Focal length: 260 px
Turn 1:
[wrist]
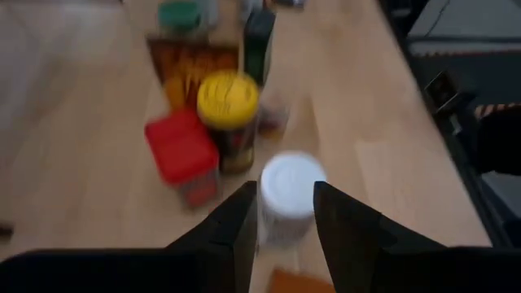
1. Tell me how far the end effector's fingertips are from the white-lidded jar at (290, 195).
7 centimetres, roughly.
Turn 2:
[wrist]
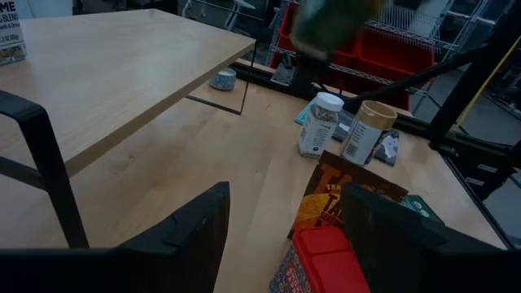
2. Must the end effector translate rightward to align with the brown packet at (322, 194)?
Yes
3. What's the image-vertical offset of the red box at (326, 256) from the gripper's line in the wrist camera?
Roughly 9 centimetres down.
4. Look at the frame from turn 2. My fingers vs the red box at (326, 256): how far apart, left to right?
4 centimetres right.
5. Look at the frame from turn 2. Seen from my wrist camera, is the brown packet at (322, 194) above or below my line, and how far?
Estimate: 8 centimetres down.
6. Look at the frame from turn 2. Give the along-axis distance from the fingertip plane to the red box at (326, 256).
6 centimetres in the pointing direction.
